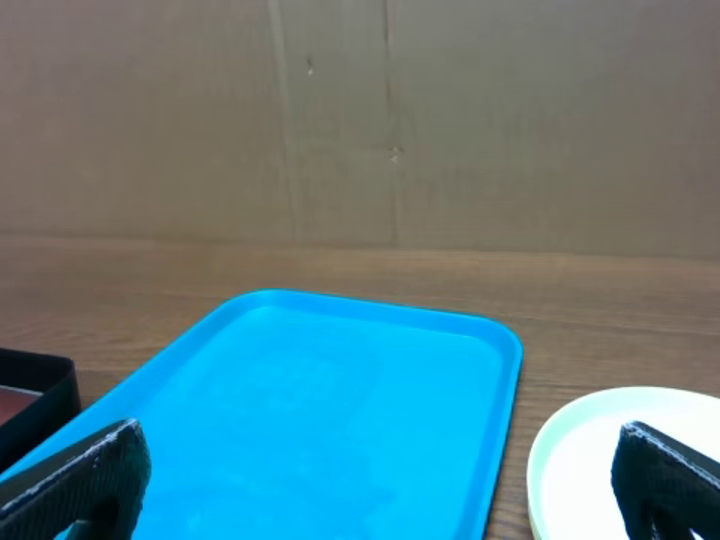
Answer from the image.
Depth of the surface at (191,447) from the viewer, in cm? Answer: approx. 35.0 cm
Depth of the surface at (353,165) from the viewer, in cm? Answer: approx. 63.0 cm
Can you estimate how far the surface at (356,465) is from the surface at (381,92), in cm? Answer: approx. 43.0 cm
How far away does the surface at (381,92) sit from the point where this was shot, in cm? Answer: approx. 58.0 cm
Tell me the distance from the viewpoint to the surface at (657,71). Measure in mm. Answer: approx. 486 mm
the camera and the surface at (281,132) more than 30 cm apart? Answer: yes
